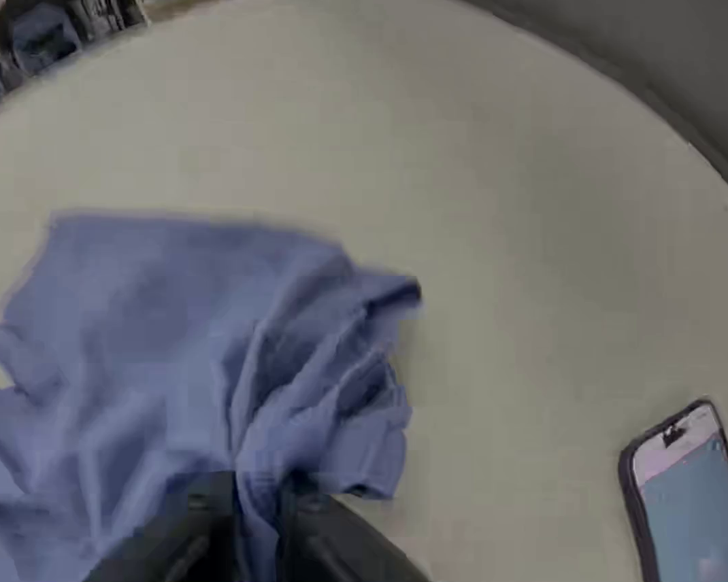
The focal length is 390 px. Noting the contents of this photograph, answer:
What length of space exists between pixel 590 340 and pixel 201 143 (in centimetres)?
38.0

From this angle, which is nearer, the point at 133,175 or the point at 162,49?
the point at 133,175

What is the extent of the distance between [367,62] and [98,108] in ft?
1.422

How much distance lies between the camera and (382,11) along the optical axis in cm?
56.7

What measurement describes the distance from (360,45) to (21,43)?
2855mm

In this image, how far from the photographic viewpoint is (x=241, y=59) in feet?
1.598

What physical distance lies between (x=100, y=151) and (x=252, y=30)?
0.375 m

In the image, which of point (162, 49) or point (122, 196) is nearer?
point (122, 196)

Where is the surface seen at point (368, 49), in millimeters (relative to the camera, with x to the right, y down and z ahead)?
(25, -318, 460)

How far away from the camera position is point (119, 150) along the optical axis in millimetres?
376

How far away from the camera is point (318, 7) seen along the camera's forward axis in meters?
0.618

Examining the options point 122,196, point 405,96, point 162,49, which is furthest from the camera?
point 162,49

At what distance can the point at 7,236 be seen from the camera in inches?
12.45

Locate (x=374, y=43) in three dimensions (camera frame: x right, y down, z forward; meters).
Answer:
(0.035, -0.339, 0.474)

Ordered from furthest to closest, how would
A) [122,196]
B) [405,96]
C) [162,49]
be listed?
1. [162,49]
2. [405,96]
3. [122,196]

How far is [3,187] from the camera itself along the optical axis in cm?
39.7

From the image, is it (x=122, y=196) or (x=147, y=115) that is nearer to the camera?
(x=122, y=196)

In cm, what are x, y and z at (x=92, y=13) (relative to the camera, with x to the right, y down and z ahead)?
(-184.9, -223.2, 195.3)

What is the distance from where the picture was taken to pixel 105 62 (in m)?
0.682

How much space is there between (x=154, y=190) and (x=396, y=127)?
23.6 cm

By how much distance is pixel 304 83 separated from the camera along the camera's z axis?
0.408 m

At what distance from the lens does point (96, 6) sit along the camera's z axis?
7.859 feet

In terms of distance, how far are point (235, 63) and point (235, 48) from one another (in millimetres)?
78
